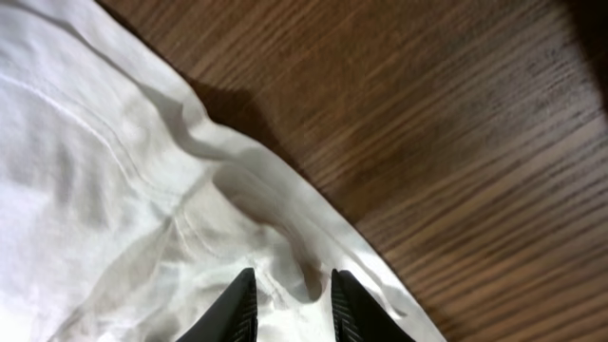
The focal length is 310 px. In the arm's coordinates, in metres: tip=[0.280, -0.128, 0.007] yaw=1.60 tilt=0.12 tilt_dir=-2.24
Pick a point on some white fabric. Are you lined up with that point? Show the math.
White fabric: pixel (153, 203)
Where the gripper would land: (305, 247)
Offset right in the image ≈ -0.055 m
Offset up in the image ≈ 0.015 m
Image right, in the arm's axes = (cos(yaw), sin(yaw)) = (cos(1.60), sin(1.60)) = (-0.029, 1.000)
Image up, in the arm's axes = (-sin(yaw), cos(yaw)) = (-1.000, -0.029)
Move = offset right × image right + offset up × image up = -0.055 × (-0.029, 1.000) + 0.015 × (-1.000, -0.029) = (-0.013, -0.055) m
Goal = tip + move = (0.280, -0.128) + (-0.013, -0.055) = (0.267, -0.183) m
Length of the move = √((-0.013)² + (-0.055)²) = 0.057 m
Lined up (within 0.02 m)? 0.057 ≥ 0.02, so no
